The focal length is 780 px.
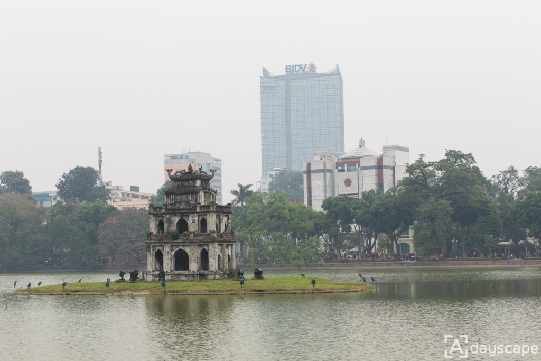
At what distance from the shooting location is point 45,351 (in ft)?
173

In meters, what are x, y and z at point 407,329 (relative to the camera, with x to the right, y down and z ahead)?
(10.24, 11.13, 58.44)

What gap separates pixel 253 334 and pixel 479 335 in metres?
16.1

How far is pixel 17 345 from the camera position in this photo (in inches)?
2194

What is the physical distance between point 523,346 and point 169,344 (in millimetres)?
23452

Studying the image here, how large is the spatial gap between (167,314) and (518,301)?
112ft

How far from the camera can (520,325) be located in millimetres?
59312

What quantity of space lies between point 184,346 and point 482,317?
2627 cm

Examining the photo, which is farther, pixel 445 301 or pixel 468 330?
pixel 445 301

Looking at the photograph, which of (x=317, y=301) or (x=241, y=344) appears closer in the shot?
(x=241, y=344)

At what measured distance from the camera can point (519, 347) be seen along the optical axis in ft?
163

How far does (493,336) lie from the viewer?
179 ft

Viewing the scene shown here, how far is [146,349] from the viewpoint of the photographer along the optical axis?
5262 cm

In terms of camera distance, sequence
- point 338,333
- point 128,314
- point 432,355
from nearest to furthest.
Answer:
1. point 432,355
2. point 338,333
3. point 128,314

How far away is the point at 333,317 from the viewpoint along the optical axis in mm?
64812

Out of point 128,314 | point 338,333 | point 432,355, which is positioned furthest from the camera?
point 128,314

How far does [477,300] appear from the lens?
257ft

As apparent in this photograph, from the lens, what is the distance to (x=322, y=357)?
48156mm

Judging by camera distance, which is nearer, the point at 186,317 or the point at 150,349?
the point at 150,349

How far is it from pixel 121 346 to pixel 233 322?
1204 cm

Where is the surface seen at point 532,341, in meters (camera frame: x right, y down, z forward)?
(17.46, 10.71, 52.00)

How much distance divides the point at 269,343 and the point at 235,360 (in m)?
6.10

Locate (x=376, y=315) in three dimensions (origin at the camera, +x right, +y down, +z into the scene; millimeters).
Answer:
(9073, 11482, 66438)
